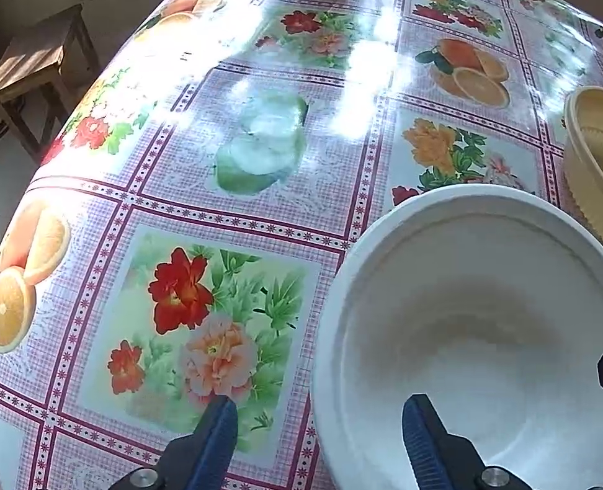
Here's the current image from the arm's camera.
[request] Estimate how far from the lens the large white bowl at (486, 344) is. In centimeters, please. Format: JSON
[reply] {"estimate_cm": 16.8}
[request] Can you tell how far pixel (404, 182) is from the camera (centimeters)? Format: JSON
[reply] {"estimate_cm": 21.0}
[request] How far back from the lens is pixel (238, 272) (centimeters)? Format: JSON
[reply] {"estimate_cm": 18.3}
[request] Compute the depth of pixel (163, 374) in camera coordinates. In centimeters, please. Format: JSON
[reply] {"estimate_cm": 16.0}
[request] Check: pixel (457, 105) nearer than 13 cm to camera? Format: JSON
[reply] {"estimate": false}
